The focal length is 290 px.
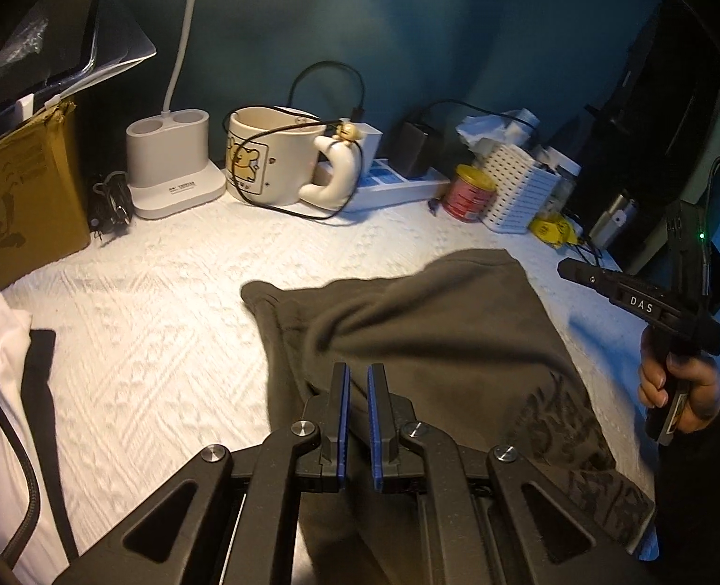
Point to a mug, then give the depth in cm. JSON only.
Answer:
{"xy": [271, 158], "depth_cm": 23.2}

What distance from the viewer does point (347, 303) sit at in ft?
0.61

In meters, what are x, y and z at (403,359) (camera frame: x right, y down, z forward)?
(0.027, 0.042, 0.178)

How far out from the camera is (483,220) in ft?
1.25

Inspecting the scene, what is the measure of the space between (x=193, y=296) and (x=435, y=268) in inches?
7.16

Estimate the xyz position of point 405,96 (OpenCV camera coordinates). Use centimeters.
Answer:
(5.2, -22.7, 27.8)

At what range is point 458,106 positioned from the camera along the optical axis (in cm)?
29.6

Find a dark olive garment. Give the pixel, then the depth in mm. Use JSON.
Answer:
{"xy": [431, 337], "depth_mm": 183}

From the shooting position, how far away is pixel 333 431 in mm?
74

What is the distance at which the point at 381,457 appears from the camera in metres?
0.06

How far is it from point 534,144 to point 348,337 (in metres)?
0.42

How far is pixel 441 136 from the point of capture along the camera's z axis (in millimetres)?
311

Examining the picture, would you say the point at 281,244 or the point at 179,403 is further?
the point at 281,244

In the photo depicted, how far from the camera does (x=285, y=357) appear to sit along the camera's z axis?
160mm

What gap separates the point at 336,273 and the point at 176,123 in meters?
0.22

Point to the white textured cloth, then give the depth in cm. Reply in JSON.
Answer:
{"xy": [163, 327], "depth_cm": 15.5}

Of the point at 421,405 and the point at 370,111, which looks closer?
the point at 421,405

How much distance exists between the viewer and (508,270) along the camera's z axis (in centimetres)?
24.8

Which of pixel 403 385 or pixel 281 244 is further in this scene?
pixel 281 244

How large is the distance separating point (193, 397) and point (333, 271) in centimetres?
14.4
